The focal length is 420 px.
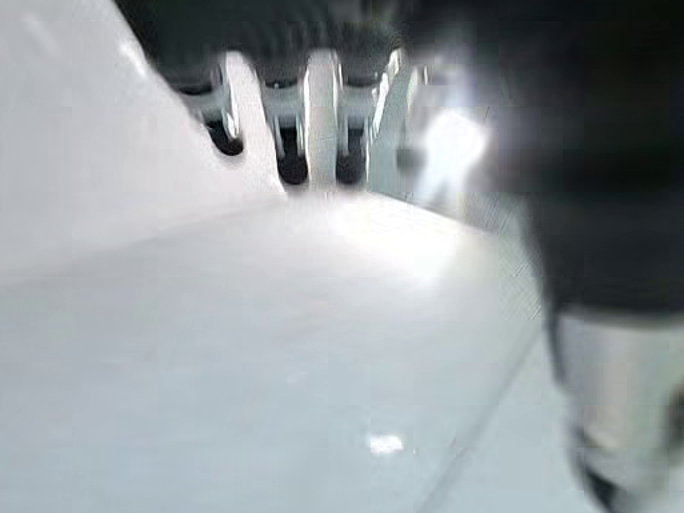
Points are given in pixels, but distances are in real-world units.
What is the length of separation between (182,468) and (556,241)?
22.9cm

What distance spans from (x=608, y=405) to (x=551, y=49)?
0.055 meters

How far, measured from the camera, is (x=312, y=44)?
0.231 ft

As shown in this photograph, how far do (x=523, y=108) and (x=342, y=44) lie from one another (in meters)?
0.032

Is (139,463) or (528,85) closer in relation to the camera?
(528,85)

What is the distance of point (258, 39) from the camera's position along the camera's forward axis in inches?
2.84

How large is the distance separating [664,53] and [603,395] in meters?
0.049

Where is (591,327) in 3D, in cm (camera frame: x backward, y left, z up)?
(-6.4, -3.8, -1.1)

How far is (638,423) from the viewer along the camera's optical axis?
67mm

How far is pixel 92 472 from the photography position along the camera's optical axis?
209 mm

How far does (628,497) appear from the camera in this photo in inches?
2.98

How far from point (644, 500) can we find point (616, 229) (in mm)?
58

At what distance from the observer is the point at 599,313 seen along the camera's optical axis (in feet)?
0.204

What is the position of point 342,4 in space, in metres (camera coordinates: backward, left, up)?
(-0.064, 0.000, 0.037)

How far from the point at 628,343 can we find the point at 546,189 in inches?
1.02

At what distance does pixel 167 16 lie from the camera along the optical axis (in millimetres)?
71

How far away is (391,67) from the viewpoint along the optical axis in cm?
12.3

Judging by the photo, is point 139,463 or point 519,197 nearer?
point 519,197

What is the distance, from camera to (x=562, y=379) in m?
0.077

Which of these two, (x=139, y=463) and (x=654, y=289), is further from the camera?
(x=139, y=463)

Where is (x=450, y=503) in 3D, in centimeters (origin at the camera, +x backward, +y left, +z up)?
(-22.7, -6.0, -13.9)
